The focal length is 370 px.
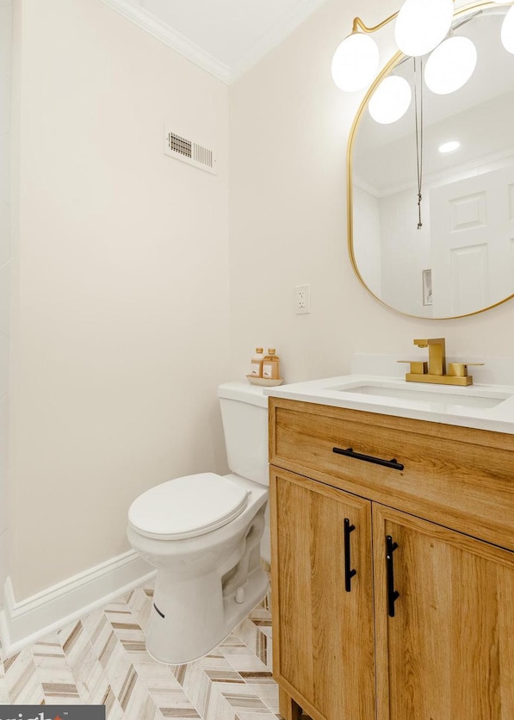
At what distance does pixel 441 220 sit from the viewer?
47.3 inches

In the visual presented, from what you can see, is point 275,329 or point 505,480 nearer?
point 505,480

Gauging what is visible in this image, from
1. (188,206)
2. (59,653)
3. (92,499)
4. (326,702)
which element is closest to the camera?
(326,702)

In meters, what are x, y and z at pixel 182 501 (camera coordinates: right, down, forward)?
(-0.26, 0.50, 1.31)

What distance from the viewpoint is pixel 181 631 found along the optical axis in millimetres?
1239

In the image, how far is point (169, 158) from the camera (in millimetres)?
1731

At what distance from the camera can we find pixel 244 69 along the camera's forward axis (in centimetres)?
187

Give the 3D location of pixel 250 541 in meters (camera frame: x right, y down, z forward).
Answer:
(-0.03, 0.75, 1.54)

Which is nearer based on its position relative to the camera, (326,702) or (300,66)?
(326,702)

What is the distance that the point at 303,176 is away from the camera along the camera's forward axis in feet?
5.27

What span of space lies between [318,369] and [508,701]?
109cm

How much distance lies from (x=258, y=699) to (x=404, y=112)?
6.27 ft

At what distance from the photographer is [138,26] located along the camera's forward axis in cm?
162

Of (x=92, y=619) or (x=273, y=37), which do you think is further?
(x=273, y=37)

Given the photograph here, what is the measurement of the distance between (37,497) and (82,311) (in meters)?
0.71

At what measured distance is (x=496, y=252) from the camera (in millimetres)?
1099

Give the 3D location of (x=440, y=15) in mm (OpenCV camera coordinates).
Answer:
(513, -964, 1045)

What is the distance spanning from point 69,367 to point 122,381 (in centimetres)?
22

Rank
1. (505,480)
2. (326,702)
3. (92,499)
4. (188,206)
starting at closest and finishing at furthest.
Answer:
1. (505,480)
2. (326,702)
3. (92,499)
4. (188,206)

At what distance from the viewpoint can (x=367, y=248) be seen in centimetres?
139

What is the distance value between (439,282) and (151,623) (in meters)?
1.51

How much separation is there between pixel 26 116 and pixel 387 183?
1292mm

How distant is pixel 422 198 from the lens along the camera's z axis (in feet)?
4.08
